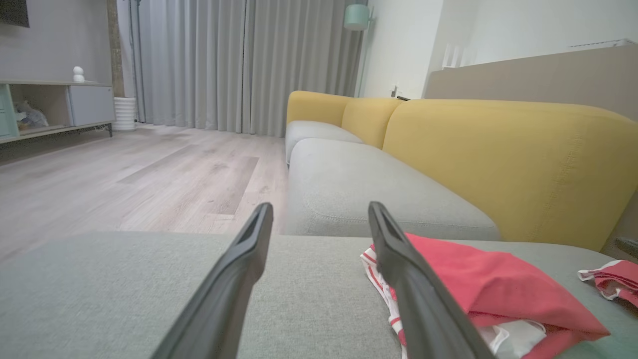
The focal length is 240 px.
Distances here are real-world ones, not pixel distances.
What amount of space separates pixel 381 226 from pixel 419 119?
130.5 centimetres

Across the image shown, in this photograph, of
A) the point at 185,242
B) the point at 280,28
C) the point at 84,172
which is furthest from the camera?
the point at 280,28

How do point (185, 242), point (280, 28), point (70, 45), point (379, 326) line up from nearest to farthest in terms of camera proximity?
point (379, 326) → point (185, 242) → point (70, 45) → point (280, 28)

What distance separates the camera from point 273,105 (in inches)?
135.06

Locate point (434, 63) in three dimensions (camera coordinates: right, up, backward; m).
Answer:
(0.821, 0.897, -1.703)

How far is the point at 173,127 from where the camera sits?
317.6 cm

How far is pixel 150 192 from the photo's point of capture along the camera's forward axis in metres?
1.31

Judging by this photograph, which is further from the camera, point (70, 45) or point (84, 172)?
point (70, 45)

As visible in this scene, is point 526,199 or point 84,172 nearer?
point 526,199

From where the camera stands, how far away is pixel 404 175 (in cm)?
88.7

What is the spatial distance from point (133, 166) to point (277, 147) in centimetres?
149.6

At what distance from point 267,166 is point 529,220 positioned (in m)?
1.76

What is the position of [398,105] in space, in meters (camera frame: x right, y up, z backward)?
(0.519, 0.553, -1.588)

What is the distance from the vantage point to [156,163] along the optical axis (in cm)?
176.0

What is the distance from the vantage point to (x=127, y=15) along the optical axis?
284.2 cm

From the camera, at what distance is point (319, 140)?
141.4 centimetres

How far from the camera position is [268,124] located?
3.50 metres

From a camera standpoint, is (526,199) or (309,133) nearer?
(526,199)

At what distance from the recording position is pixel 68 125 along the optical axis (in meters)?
1.82

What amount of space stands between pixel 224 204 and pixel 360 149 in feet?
2.54

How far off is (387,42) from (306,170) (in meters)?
2.26

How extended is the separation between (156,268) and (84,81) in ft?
9.34

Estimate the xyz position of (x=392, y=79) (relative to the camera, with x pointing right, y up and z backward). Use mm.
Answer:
(696, 1047, -2283)
